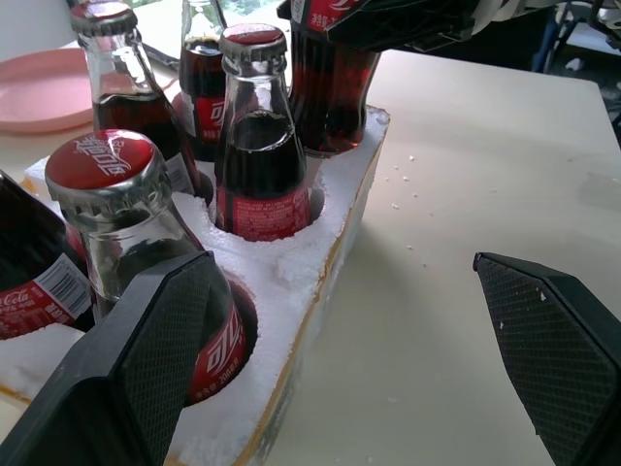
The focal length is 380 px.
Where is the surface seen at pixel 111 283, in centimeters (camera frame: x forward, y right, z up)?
(11.8, -6.2, -1.5)

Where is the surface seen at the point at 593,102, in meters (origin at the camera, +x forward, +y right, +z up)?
(0.528, 0.394, 0.186)

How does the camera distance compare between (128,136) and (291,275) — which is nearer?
(128,136)

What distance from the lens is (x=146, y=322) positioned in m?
0.066

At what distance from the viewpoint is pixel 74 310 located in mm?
166

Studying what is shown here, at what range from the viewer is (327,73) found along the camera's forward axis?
0.215m

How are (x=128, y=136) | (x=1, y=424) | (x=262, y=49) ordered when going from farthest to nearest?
1. (x=1, y=424)
2. (x=262, y=49)
3. (x=128, y=136)

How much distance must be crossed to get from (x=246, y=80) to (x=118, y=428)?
0.453ft

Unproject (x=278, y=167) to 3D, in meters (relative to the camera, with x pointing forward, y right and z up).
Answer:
(0.184, -0.015, 0.032)

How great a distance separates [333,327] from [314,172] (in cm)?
10.6

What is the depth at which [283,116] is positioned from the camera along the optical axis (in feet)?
0.580

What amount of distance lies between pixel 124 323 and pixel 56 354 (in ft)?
0.375

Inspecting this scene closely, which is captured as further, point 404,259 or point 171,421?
point 404,259

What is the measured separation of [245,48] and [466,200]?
275 mm

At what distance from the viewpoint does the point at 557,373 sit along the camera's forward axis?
6.9cm

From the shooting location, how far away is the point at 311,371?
241mm

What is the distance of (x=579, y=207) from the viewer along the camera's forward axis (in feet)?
1.196

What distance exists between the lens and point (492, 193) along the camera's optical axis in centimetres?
37.1

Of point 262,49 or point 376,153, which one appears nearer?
point 262,49

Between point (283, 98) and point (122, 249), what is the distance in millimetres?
100

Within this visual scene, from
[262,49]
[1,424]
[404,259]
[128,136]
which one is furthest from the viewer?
[404,259]

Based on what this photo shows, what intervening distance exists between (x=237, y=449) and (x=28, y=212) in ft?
0.409

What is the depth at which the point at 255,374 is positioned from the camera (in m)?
0.146
